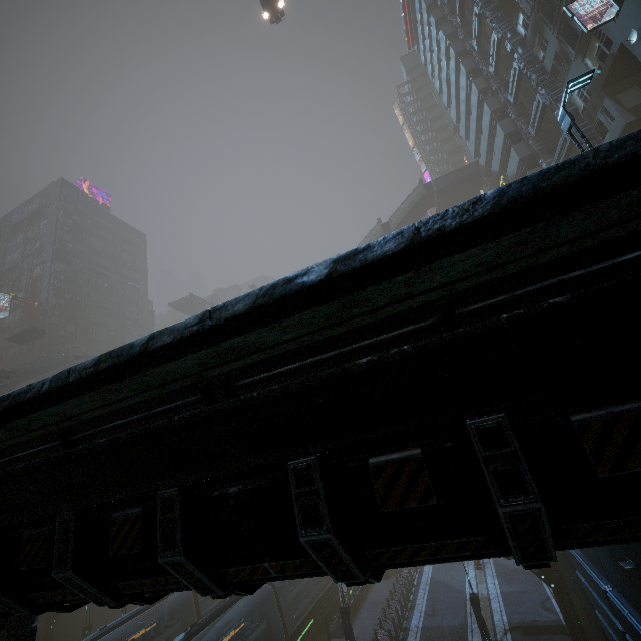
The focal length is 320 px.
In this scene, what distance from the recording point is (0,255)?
54.5m

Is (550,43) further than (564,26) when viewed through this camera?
Yes

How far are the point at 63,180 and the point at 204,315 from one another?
7135 cm

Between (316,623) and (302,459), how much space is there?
26177mm

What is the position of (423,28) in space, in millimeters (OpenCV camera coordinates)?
(13023, -37035, 40656)

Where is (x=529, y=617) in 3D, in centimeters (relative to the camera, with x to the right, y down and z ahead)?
(1213, 1724, 1861)

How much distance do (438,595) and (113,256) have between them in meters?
67.5

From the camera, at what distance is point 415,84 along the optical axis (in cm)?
6569

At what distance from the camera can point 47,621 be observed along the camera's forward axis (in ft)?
88.4

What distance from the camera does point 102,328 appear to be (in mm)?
51875

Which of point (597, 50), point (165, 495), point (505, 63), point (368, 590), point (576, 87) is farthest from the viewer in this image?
point (505, 63)

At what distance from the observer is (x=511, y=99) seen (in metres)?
27.2

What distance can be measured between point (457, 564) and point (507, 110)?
39786 millimetres

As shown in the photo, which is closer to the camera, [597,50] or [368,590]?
[597,50]

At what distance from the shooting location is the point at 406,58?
225 feet

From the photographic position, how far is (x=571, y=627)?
15.6 meters

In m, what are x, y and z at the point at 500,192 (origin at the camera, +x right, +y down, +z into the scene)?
(0.81, -0.58, 1.45)

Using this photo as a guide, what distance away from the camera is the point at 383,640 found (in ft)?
60.8

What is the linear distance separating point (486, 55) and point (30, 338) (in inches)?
2285

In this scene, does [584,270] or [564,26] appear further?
[564,26]

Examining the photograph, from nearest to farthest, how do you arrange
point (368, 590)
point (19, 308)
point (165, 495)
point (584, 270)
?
1. point (584, 270)
2. point (165, 495)
3. point (368, 590)
4. point (19, 308)

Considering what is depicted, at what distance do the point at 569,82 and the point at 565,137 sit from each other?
18.2 meters

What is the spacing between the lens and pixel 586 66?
67.9ft
